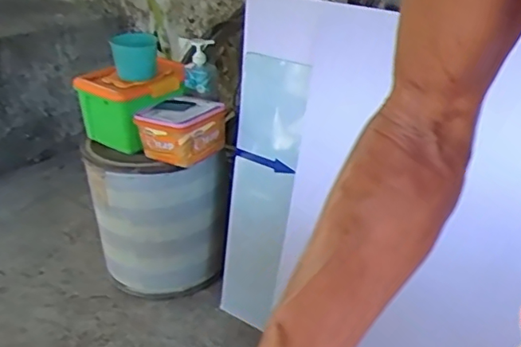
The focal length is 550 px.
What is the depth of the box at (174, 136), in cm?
154.1
